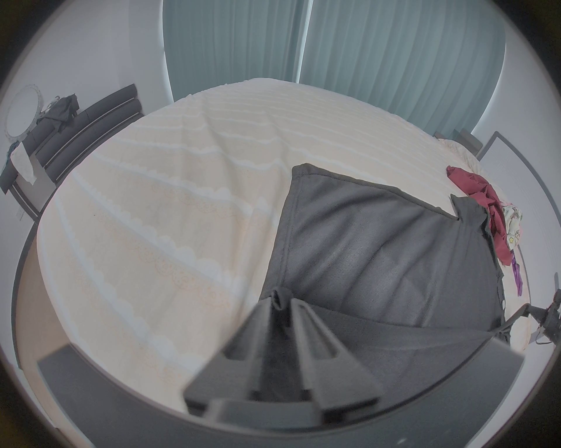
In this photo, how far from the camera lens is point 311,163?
22.3cm

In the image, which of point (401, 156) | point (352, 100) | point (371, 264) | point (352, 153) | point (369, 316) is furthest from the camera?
point (352, 100)

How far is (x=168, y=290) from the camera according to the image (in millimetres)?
106

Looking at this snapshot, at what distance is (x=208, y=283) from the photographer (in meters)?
0.115

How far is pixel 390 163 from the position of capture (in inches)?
10.84

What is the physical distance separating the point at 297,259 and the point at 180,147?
10.66 inches

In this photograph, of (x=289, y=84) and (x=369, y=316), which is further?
(x=289, y=84)

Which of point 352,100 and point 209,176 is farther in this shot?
point 352,100

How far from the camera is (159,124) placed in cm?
29.0

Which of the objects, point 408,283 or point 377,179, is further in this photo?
point 377,179

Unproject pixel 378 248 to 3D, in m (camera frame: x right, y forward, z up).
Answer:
(0.105, 0.143, -0.026)

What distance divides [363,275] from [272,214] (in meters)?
0.107

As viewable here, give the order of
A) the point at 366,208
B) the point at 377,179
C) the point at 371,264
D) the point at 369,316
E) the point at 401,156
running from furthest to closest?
the point at 401,156
the point at 377,179
the point at 366,208
the point at 371,264
the point at 369,316

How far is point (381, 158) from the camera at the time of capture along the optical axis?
0.921 ft

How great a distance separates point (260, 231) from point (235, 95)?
0.603 metres

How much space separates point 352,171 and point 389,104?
145.2cm

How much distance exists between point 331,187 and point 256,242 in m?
0.115

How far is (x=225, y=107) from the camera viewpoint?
36.2cm

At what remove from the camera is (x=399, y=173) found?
0.260 metres

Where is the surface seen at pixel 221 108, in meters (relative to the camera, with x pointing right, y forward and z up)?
(-0.168, 0.353, 0.332)

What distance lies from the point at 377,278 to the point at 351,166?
19.0 cm

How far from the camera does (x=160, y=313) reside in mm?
95

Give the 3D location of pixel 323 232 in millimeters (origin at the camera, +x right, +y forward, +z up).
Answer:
(43, 148, -9)
